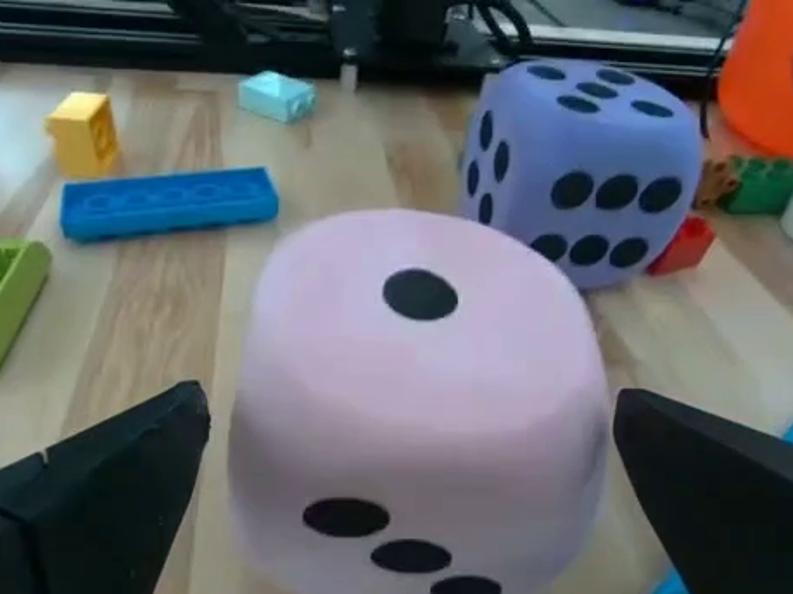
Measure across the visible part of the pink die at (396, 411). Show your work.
Real span ≈ 7.2 cm
Opposite edges: (238, 392), (607, 438)
Span in the image = √((607 - 238)² + (438 - 392)²) = 372 px
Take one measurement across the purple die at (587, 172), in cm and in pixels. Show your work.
Real span ≈ 10.1 cm
Opposite edges: (472, 123), (685, 214)
Span in the image = √((685 - 472)² + (214 - 123)²) = 232 px
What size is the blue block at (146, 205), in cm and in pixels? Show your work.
Real span ≈ 9.7 cm
Opposite edges: (61, 213), (275, 194)
Span in the image = √((275 - 61)² + (213 - 194)²) = 215 px
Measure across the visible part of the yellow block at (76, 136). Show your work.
Real span ≈ 3.2 cm
Opposite edges: (54, 142), (114, 128)
Span in the image = √((114 - 54)² + (142 - 128)²) = 62 px
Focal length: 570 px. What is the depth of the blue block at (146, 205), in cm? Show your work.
Distance from the camera = focal length × real span / span in the image = 570 × 9.7 / 215 = 25.7 cm
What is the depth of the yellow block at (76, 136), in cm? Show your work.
Distance from the camera = focal length × real span / span in the image = 570 × 3.2 / 62 = 29.4 cm
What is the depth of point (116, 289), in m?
0.233
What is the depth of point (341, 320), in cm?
11.0
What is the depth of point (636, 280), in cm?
27.3
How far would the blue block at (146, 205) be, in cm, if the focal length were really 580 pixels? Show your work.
Distance from the camera = focal length × real span / span in the image = 580 × 9.7 / 215 = 26.2 cm
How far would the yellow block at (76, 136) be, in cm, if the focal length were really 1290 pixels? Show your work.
Distance from the camera = focal length × real span / span in the image = 1290 × 3.2 / 62 = 66.6 cm
